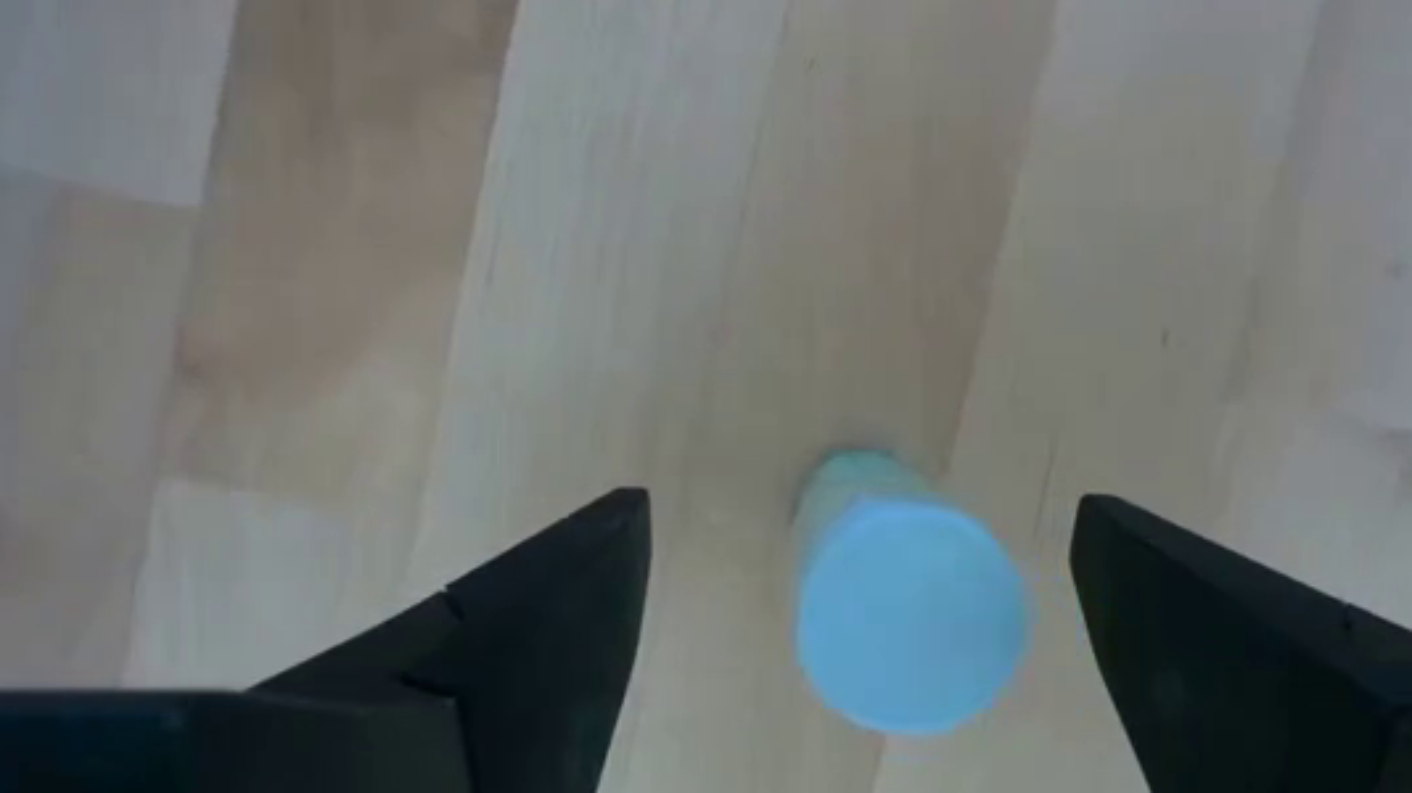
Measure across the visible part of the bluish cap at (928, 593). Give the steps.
True size ≈ 2.5 cm
Endpoints: (797, 593), (1027, 593)
Size in pixels = 1027 − 797 = 230 px
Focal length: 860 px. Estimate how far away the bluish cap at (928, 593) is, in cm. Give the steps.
Distance = focal length × true size ÷ size in pixels = 860 × 2.5 ÷ 230 = 9.3 cm
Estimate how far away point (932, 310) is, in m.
0.155
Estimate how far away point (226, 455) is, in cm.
15.4
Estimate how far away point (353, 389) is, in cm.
15.3
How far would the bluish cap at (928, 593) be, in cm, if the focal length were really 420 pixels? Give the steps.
Distance = focal length × true size ÷ size in pixels = 420 × 2.5 ÷ 230 = 4.6 cm
